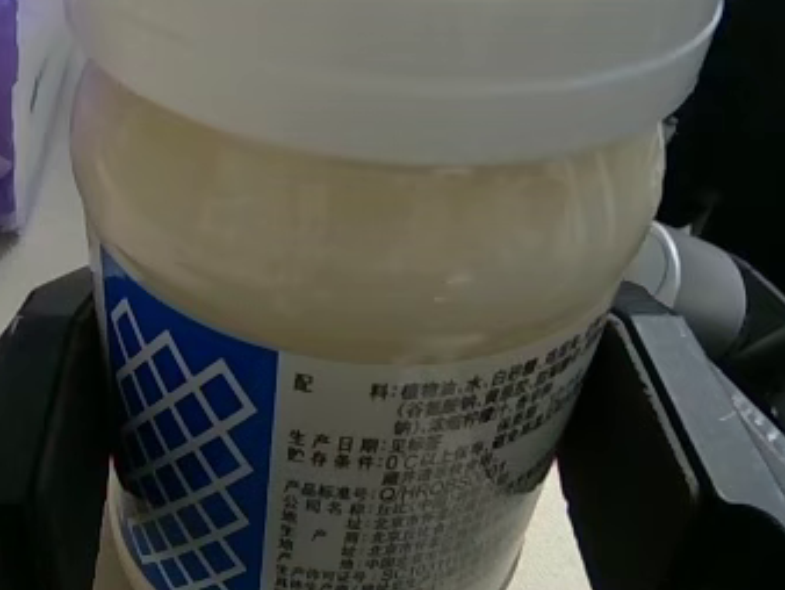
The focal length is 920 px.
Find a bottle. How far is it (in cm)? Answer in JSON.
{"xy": [389, 24], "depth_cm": 5.6}
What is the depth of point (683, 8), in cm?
6.1
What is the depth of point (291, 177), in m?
0.06
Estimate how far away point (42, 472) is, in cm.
7.1
